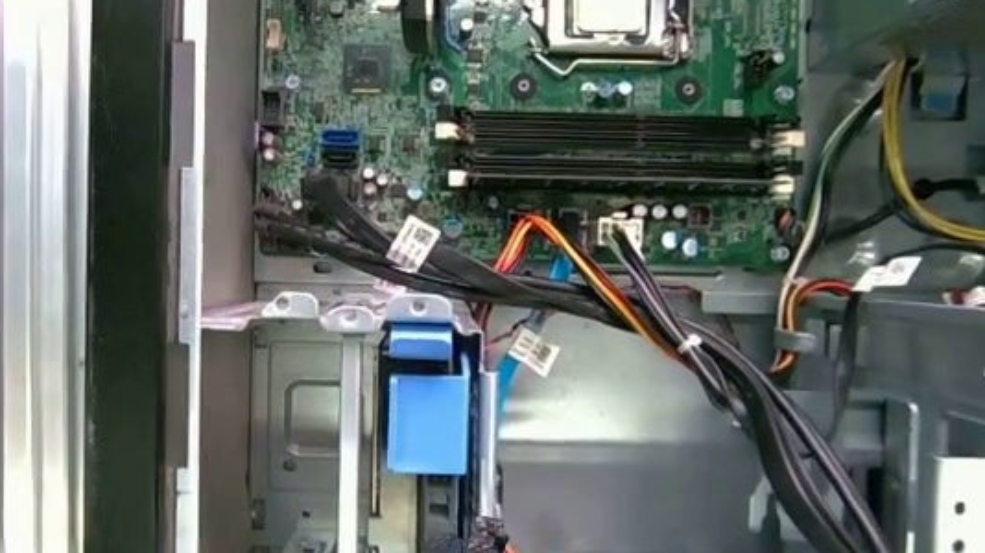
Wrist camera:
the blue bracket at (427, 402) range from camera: 8in.
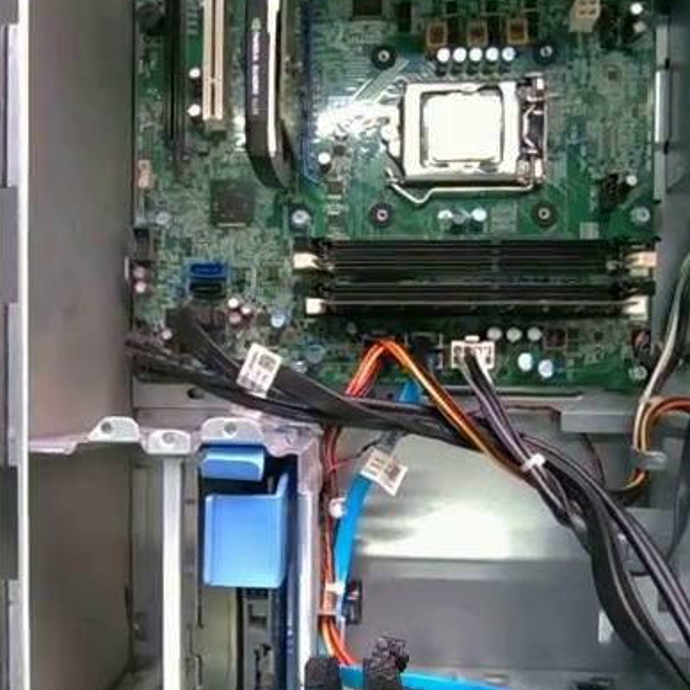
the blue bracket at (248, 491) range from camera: 8in.
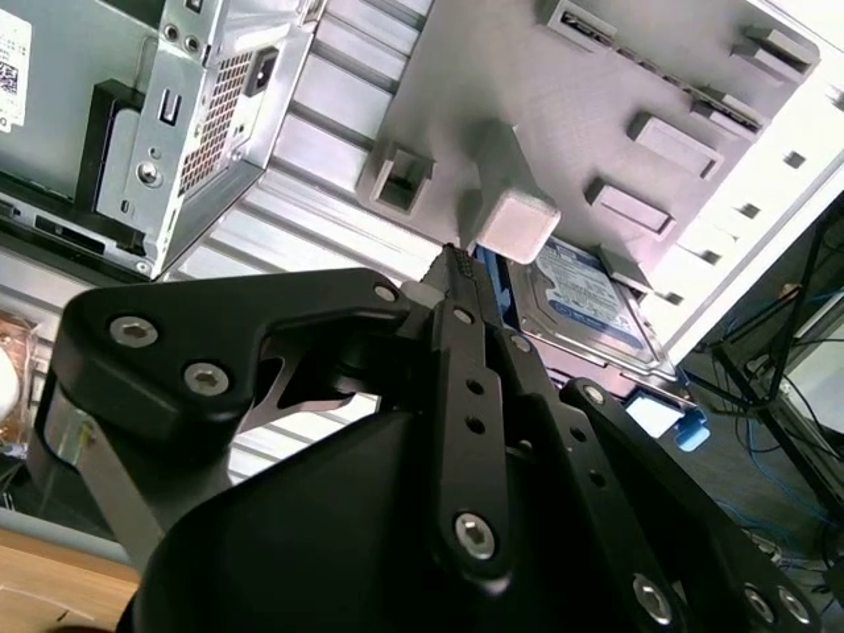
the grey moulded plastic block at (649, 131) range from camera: 12in.
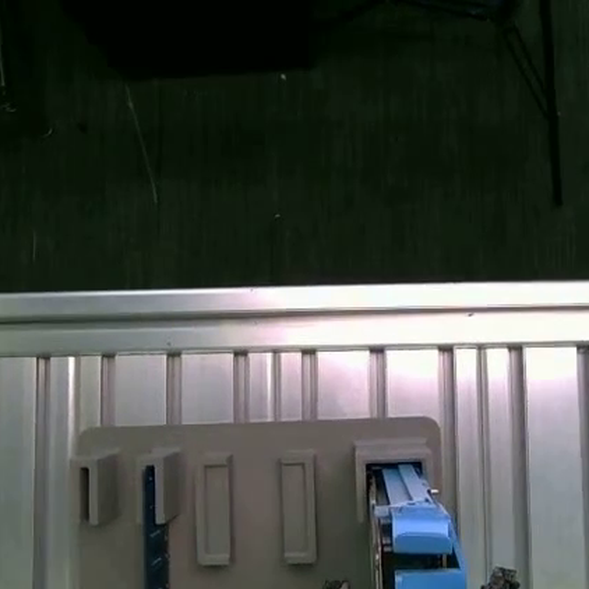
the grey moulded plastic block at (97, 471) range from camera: 11in.
